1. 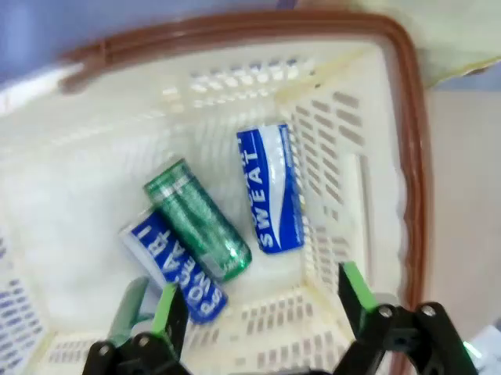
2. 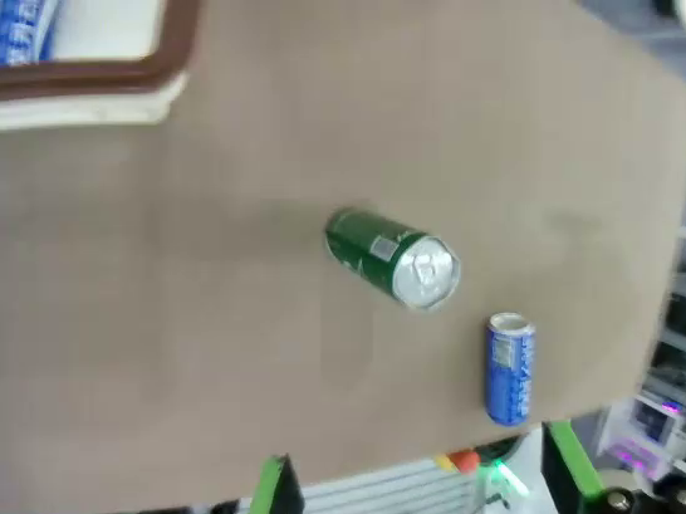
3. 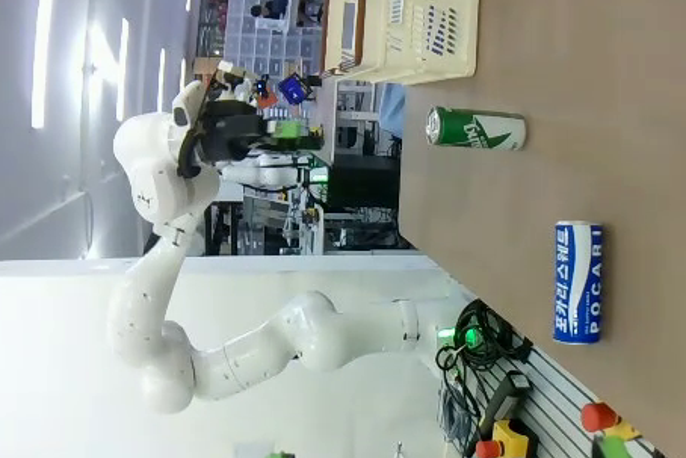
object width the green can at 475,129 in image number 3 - 5.2 centimeters.
